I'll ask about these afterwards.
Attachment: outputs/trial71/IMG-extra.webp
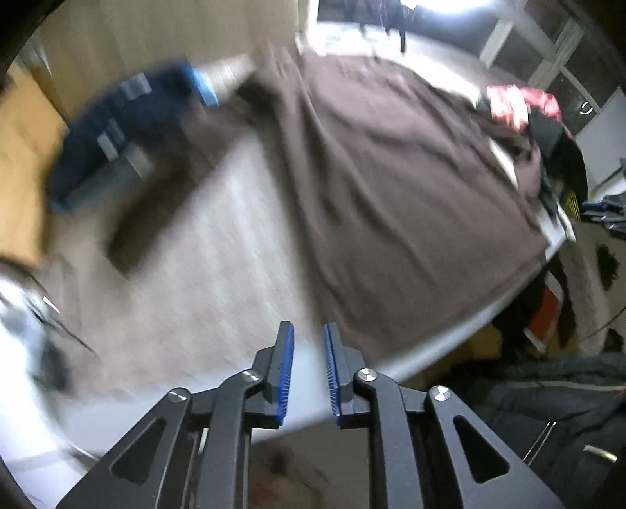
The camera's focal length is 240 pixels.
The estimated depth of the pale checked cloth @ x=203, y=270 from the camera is 9 inches.
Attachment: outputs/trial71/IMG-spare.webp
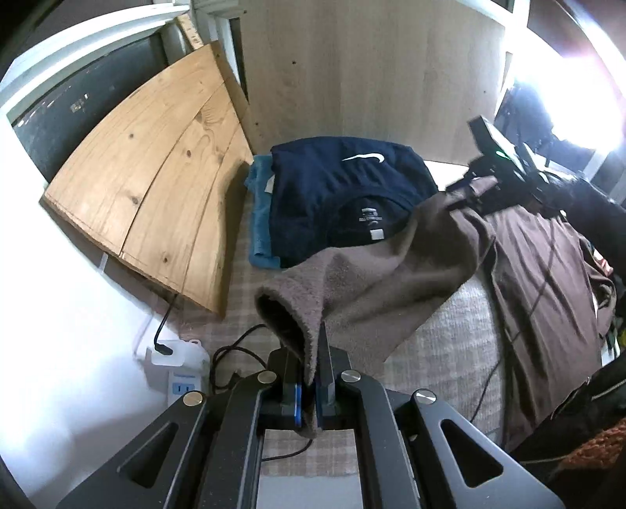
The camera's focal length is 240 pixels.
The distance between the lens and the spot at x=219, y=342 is 12 inches.
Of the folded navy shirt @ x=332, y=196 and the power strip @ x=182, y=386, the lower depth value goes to the power strip.
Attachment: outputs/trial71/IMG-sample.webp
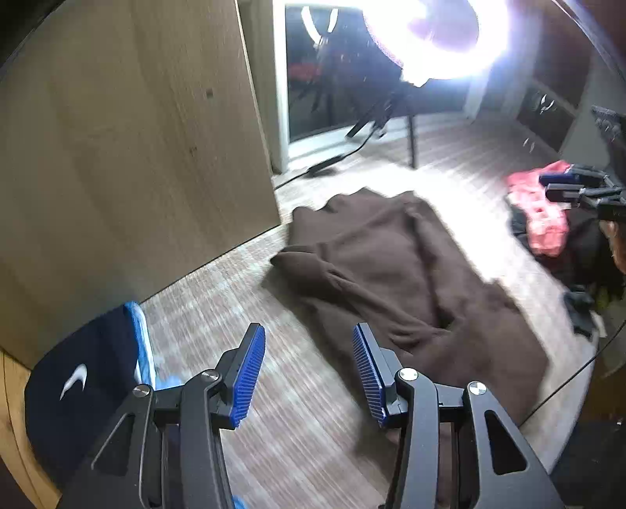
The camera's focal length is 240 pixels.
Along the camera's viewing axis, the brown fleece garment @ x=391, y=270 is 11 inches out.
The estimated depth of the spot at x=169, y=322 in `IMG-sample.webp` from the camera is 10 inches.
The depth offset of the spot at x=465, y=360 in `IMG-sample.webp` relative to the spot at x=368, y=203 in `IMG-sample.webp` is -6 inches.
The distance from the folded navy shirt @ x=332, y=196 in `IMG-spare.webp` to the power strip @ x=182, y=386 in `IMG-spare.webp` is 13 inches.
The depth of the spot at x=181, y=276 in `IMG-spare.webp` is 9 inches.
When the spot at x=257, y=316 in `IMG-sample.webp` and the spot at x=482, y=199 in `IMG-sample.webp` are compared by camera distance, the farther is the spot at x=482, y=199 in `IMG-sample.webp`.
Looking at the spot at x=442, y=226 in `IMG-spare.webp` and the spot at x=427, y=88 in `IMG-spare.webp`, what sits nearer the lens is the spot at x=442, y=226 in `IMG-spare.webp`.
